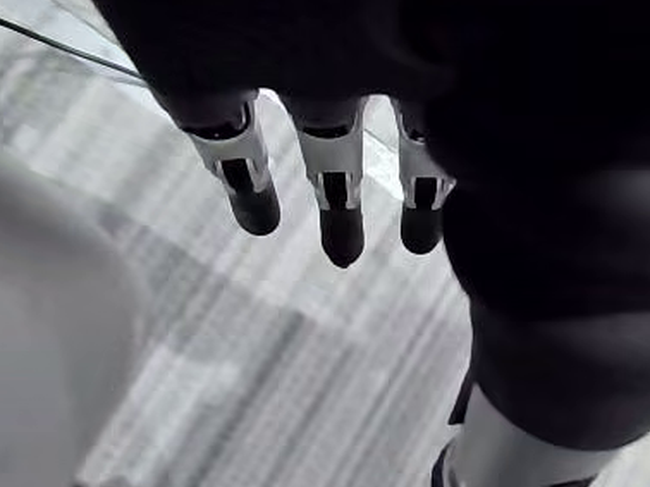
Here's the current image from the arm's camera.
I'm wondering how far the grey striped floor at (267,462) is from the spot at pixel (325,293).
204 mm.
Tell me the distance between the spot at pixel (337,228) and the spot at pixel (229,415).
458 mm.
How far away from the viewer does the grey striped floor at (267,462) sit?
572 mm.
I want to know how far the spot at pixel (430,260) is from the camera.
650 mm.
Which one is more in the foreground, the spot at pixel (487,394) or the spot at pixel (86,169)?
The spot at pixel (487,394).
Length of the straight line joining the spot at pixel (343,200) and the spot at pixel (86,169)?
487 mm.
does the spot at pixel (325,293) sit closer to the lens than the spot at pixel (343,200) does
Nope.
